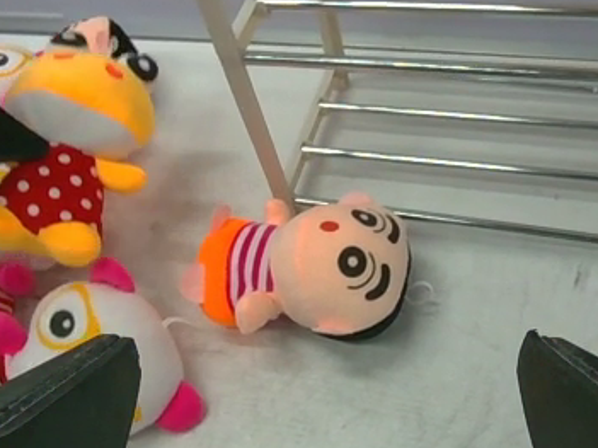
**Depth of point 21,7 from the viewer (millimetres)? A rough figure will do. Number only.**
924

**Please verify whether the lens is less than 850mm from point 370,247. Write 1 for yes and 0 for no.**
1

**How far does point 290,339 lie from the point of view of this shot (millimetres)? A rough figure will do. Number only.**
548

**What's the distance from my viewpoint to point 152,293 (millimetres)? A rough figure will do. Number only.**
605

